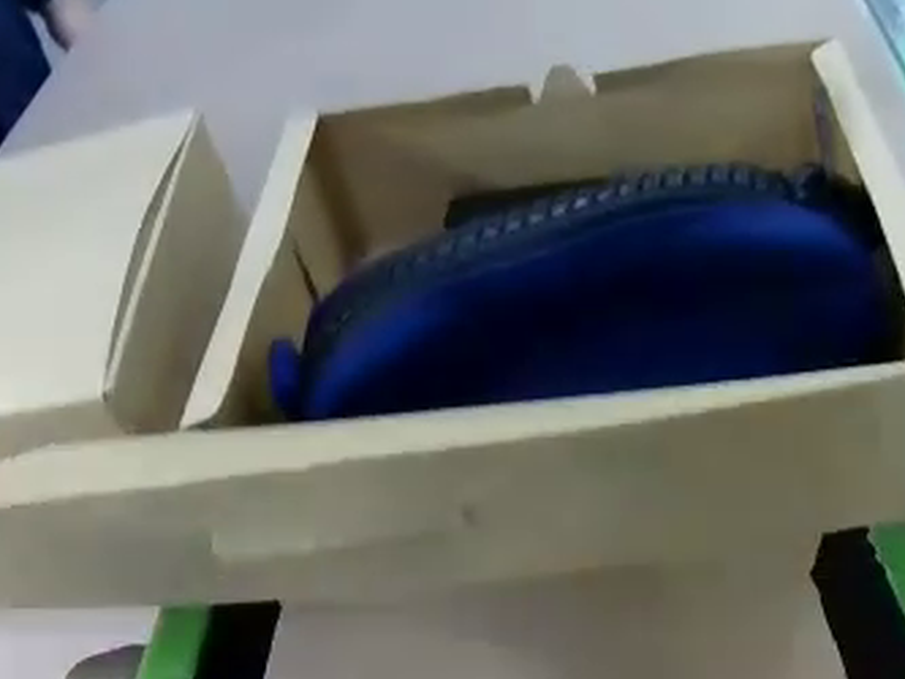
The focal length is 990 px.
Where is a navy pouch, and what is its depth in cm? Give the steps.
Location: (626, 313)
Edges: (311, 318), (886, 254)
Size in the image = sqrt((886 - 311)**2 + (318 - 254)**2) = 579 px
Actual size ~ 19.9 cm
Distance from the camera = focal length * actual size / size in the image = 990 * 19.9 / 579 = 34.0 cm
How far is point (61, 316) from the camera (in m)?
0.356
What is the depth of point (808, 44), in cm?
39.9
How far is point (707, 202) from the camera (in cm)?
31.3
